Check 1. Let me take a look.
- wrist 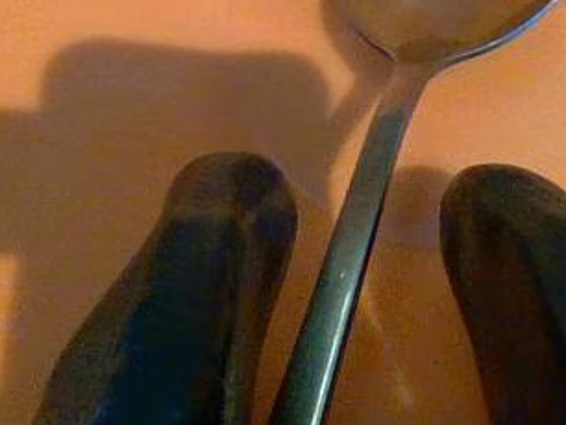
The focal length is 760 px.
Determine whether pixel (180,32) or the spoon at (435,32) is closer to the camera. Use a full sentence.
The nearer to the camera, of pixel (180,32) and the spoon at (435,32), is the spoon at (435,32).
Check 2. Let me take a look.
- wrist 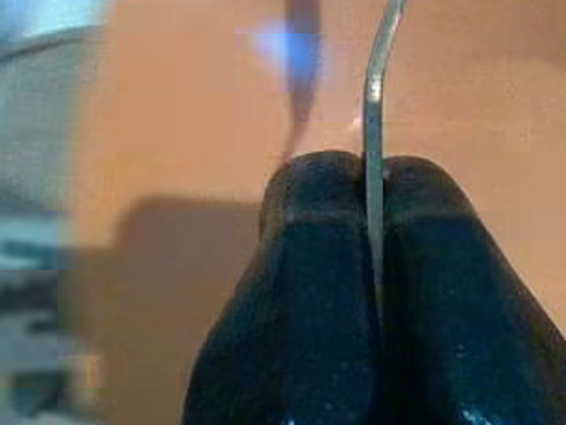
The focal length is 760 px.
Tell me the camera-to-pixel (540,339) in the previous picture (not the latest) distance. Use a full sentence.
Relative to the camera, pixel (540,339) in the previous picture (not the latest) sits at a depth of 7.1 centimeters.
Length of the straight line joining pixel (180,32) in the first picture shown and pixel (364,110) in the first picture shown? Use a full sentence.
distance from pixel (180,32) in the first picture shown to pixel (364,110) in the first picture shown is roughly 4.3 centimeters
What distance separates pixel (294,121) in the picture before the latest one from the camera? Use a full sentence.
Seen from the camera, pixel (294,121) in the picture before the latest one lies at a depth of 13.9 centimeters.
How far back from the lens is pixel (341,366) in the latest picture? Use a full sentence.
Pixel (341,366) in the latest picture sits 6.2 centimeters from the camera.
